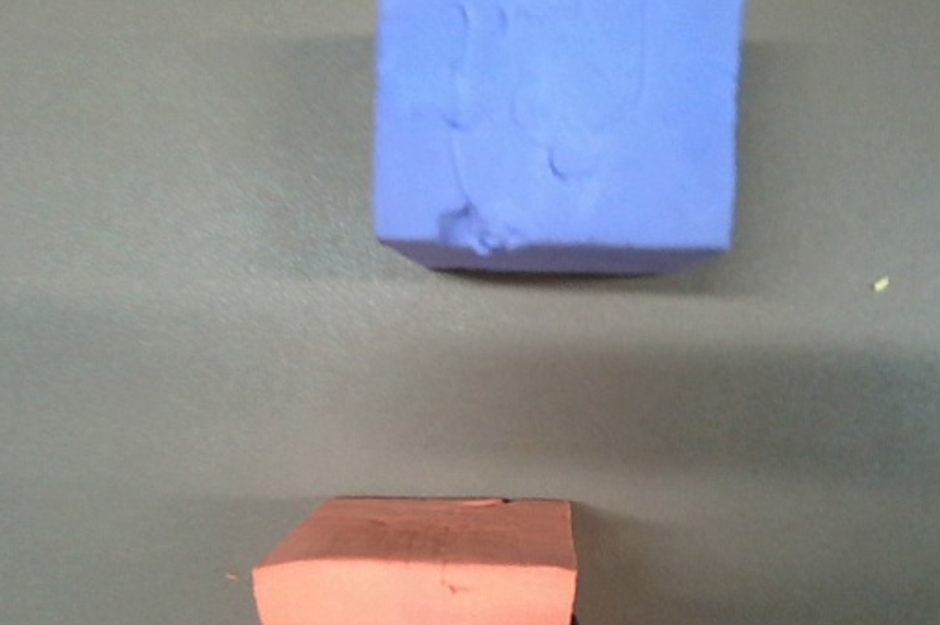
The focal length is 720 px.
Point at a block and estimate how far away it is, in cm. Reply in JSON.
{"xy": [557, 100], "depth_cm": 12.0}
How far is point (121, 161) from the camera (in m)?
0.188
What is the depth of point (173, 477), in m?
0.196
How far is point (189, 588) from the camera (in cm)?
20.0
